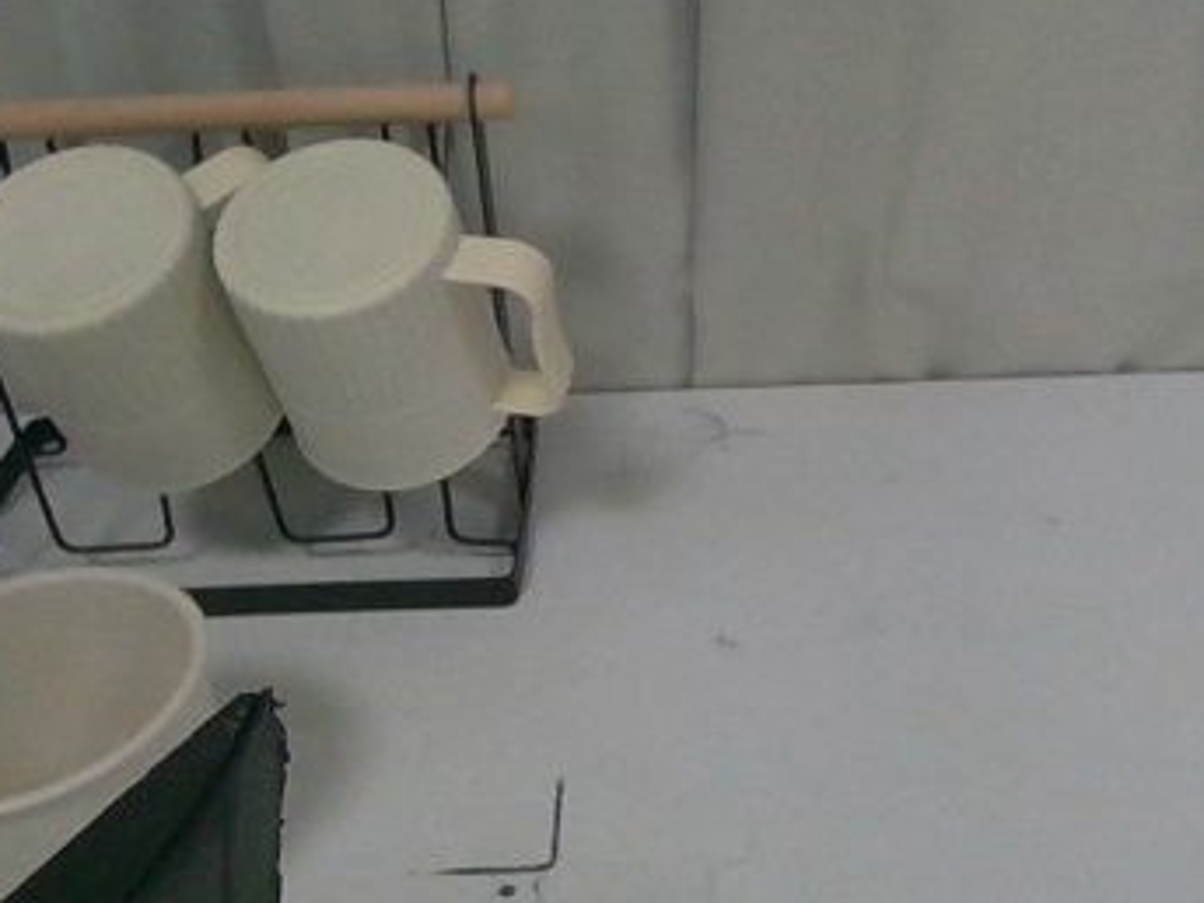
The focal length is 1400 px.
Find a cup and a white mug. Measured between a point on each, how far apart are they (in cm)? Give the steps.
Cup: pixel (1, 719), depth ≈ 40.2 cm
White mug: pixel (351, 267), depth ≈ 42.2 cm
Offset across the image ≈ 16.5 cm
Depth offset = 42.2 - 40.2 = 2.0 cm
Total distance = √(offset across the image² + depth offset²) = √(16.5² + 2.0²) = 16.6 cm
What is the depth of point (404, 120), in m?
0.482
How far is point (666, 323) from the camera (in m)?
0.623
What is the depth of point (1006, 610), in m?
0.511
